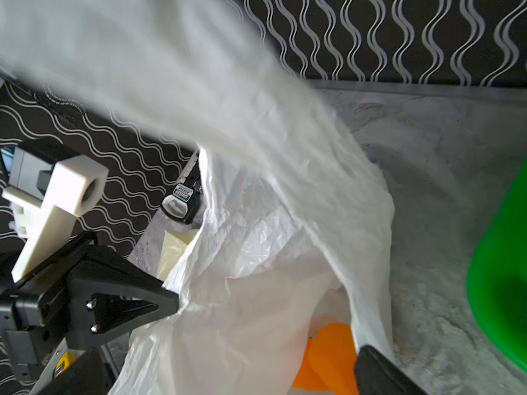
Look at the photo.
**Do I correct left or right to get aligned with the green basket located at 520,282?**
Right.

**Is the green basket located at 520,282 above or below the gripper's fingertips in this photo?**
Above.

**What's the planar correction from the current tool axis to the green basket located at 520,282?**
30.3 cm right / 8.9 cm down.

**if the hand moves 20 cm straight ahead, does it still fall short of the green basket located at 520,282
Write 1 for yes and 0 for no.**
0

